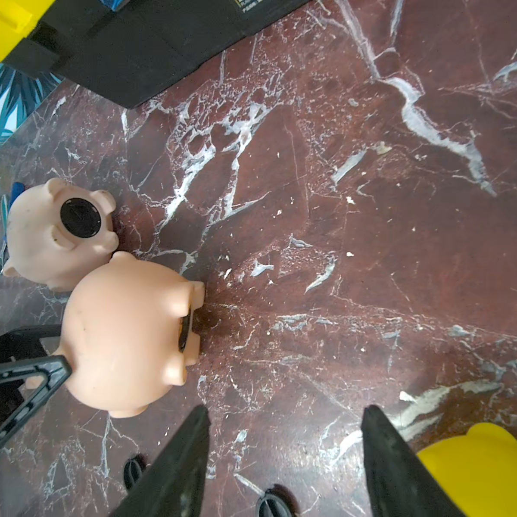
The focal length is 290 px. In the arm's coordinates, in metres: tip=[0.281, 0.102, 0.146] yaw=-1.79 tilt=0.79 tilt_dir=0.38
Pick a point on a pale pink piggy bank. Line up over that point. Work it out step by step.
Pale pink piggy bank: at (51, 237)
Going straight down, the gripper lands at: (377, 358)
Offset right in the picture: about -0.309 m
Offset up in the picture: about 0.097 m
Picture right, in the arm's axes = (cos(yaw), sin(yaw)) = (cos(-1.79), sin(-1.79)) = (-0.217, -0.976)
Picture up, in the arm's axes = (-sin(yaw), cos(yaw)) = (0.976, -0.217)
Move = offset right * picture right + offset up * picture up = -0.309 * (-0.217, -0.976) + 0.097 * (0.976, -0.217) = (0.162, 0.281) m
Target = tip + move = (0.281, 0.102) + (0.162, 0.281) = (0.443, 0.383) m
Length of the move = sqrt(0.162^2 + 0.281^2) = 0.324 m
Lined up to begin with (within 0.02 m)? 0.324 >= 0.02, so no
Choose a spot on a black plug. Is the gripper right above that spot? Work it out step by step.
Black plug: at (81, 218)
Going straight down, the gripper lands at: (377, 358)
Offset right in the picture: about -0.317 m
Offset up in the picture: about 0.126 m
Picture right, in the arm's axes = (cos(yaw), sin(yaw)) = (cos(-1.79), sin(-1.79)) = (-0.217, -0.976)
Picture up, in the arm's axes = (-sin(yaw), cos(yaw)) = (0.976, -0.217)
Move = offset right * picture right + offset up * picture up = -0.317 * (-0.217, -0.976) + 0.126 * (0.976, -0.217) = (0.192, 0.282) m
Target = tip + move = (0.281, 0.102) + (0.192, 0.282) = (0.473, 0.384) m
Length of the move = sqrt(0.192^2 + 0.282^2) = 0.341 m
Lined up (within 0.02 m)? 0.341 >= 0.02, so no
